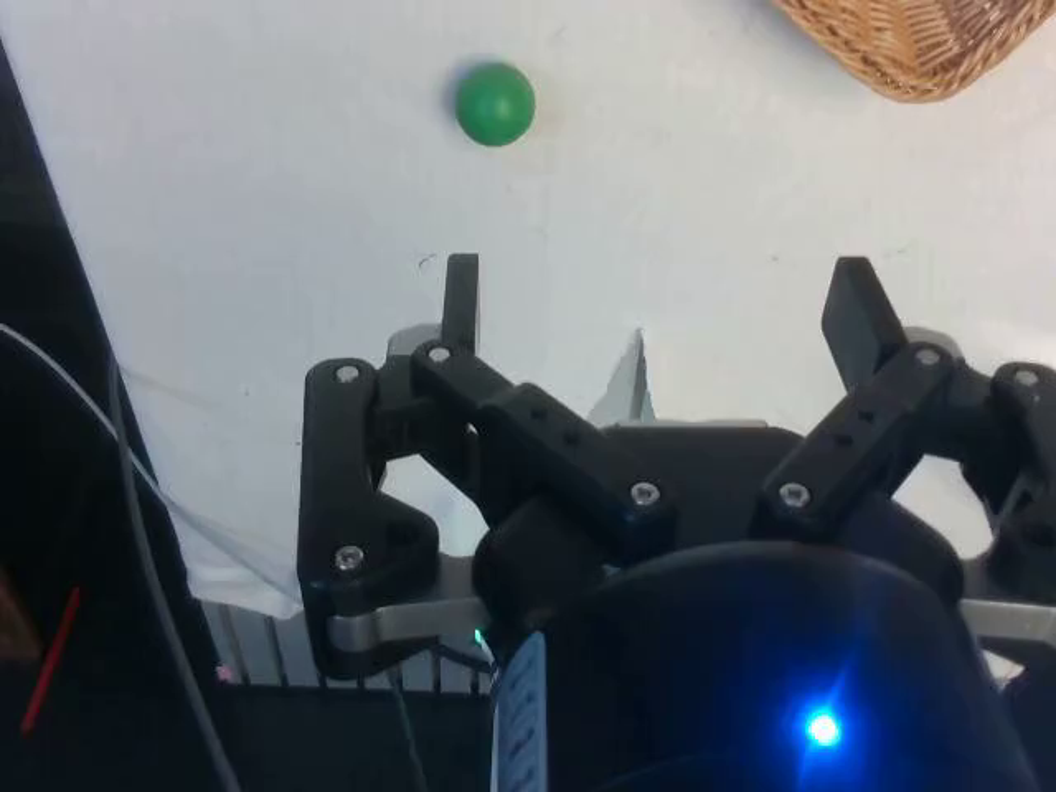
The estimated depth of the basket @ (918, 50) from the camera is nineteen inches.
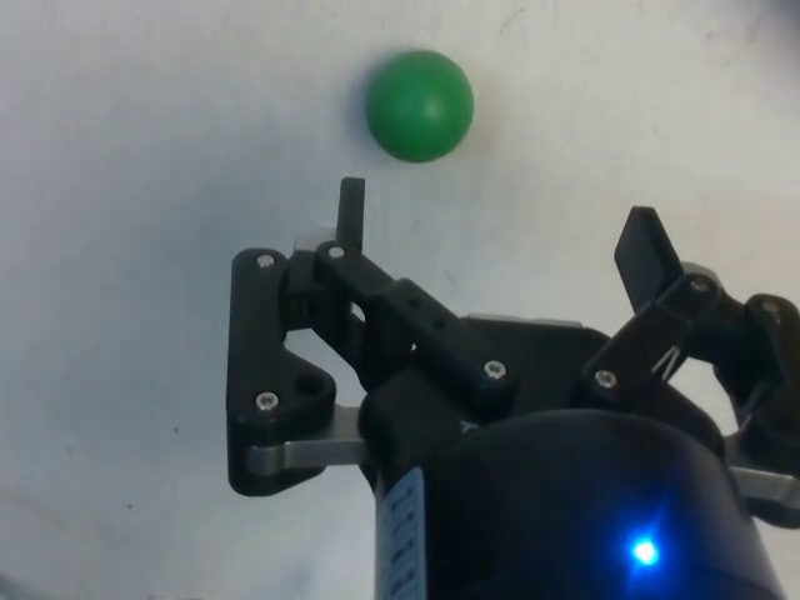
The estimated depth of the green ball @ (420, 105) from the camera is eleven inches.
